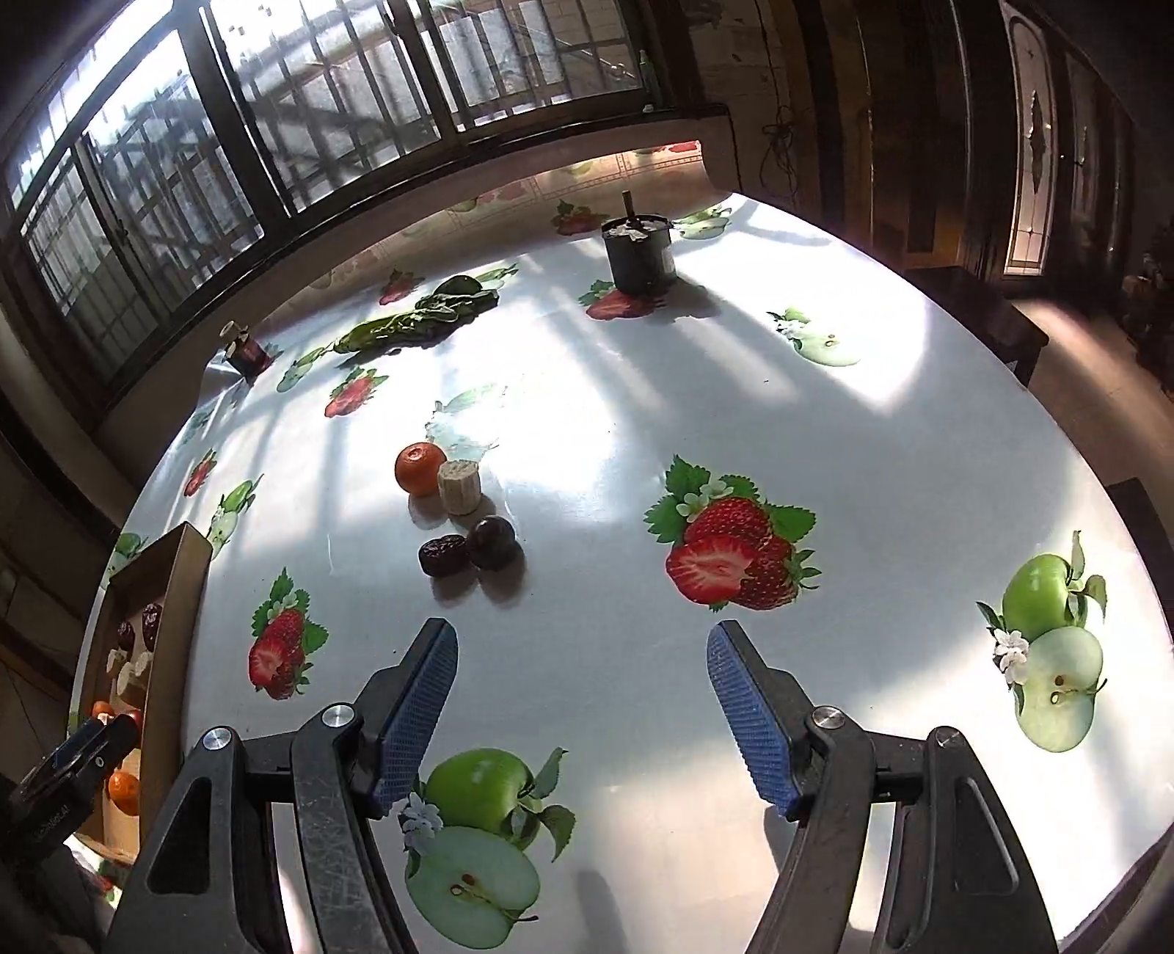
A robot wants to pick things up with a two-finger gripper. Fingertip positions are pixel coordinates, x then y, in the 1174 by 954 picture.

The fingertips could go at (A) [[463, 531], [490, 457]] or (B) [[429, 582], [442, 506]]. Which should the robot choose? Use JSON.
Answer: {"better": "A", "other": "finger_hits_object"}

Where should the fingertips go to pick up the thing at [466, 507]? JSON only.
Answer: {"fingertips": [[453, 534], [482, 455]]}

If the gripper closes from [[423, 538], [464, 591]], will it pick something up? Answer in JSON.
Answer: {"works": true}

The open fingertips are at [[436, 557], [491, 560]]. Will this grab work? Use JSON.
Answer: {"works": false, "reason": "too_narrow"}

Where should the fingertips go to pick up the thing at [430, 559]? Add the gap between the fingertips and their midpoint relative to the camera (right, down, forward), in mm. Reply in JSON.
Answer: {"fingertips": [[461, 587], [464, 532]], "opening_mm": 33, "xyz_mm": [-59, 26, 220]}

